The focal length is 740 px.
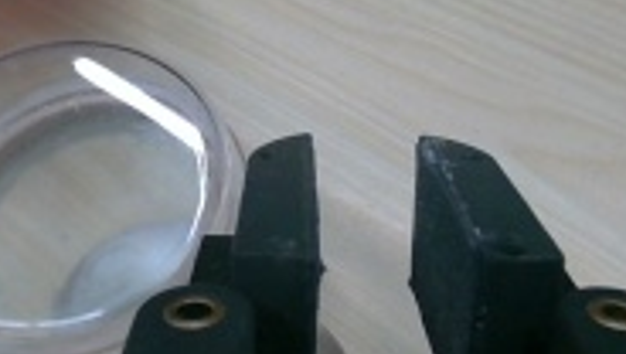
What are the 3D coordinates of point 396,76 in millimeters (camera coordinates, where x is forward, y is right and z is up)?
(300, 34, 41)

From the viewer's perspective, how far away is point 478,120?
0.285m

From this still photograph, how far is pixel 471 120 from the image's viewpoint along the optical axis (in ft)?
0.937

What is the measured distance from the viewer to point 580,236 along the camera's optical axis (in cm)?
25.6

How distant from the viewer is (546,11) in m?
0.312

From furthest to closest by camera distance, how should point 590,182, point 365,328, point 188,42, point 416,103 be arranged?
point 188,42
point 416,103
point 590,182
point 365,328

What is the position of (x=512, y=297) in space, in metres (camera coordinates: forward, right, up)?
(0.075, 0.020, -0.012)

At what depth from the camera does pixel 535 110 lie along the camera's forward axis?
28.5 cm

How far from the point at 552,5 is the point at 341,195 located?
0.128 meters

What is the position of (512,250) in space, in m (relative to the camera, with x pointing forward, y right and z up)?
(0.076, 0.020, -0.007)

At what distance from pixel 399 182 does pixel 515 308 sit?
19.9 centimetres

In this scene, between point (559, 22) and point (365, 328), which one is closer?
point (365, 328)

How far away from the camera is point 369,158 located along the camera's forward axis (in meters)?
0.281

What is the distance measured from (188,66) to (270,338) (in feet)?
0.837

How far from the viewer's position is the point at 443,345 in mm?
85

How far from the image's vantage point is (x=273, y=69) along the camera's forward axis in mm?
308

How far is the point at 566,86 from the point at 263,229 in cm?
24.4

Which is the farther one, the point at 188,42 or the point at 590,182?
the point at 188,42

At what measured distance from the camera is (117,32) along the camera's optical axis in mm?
329

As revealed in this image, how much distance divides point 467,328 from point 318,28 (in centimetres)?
25.5

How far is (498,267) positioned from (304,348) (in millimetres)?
21

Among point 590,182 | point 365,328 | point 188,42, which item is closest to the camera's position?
point 365,328

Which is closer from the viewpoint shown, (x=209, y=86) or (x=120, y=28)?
(x=209, y=86)
